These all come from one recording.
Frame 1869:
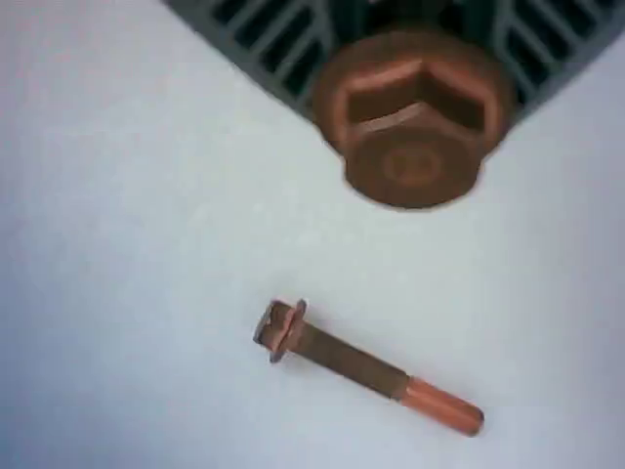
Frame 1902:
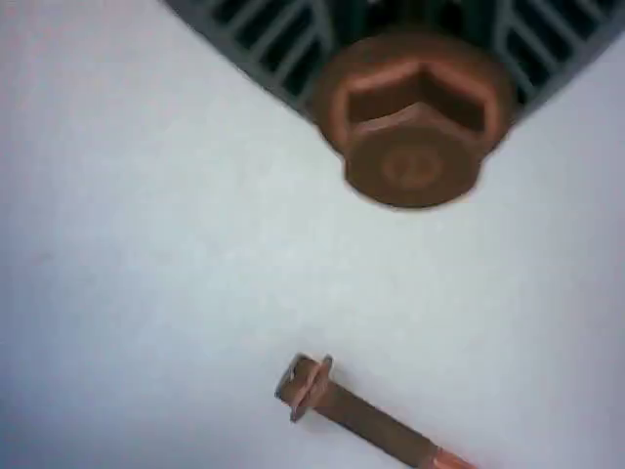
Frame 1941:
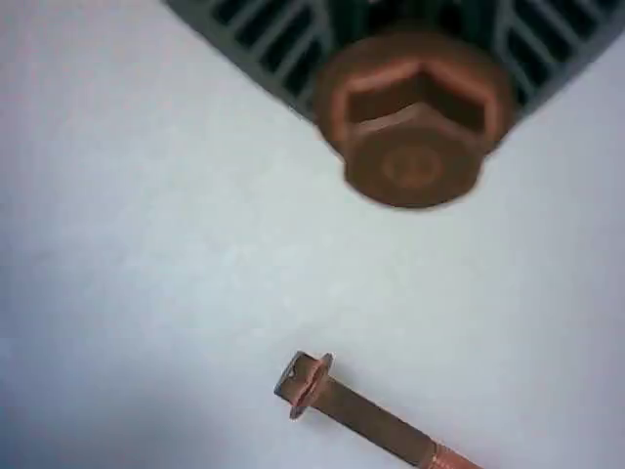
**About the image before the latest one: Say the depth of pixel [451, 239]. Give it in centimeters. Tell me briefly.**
Close to 28 centimetres.

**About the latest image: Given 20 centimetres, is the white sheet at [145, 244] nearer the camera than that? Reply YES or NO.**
NO

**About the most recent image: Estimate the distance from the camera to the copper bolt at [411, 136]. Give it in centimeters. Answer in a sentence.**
I'd say 7 centimetres.

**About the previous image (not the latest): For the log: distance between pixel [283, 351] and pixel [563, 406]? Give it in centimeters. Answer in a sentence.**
It's about 17 centimetres.

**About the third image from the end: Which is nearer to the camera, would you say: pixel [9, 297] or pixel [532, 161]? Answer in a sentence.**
Pixel [532, 161] is closer.

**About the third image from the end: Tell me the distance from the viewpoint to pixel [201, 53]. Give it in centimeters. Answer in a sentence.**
Pixel [201, 53] sits about 33 centimetres away.

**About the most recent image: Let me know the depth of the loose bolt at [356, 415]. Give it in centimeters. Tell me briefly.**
About 24 centimetres.

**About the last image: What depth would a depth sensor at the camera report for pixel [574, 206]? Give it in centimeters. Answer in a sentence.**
It's about 27 centimetres away.

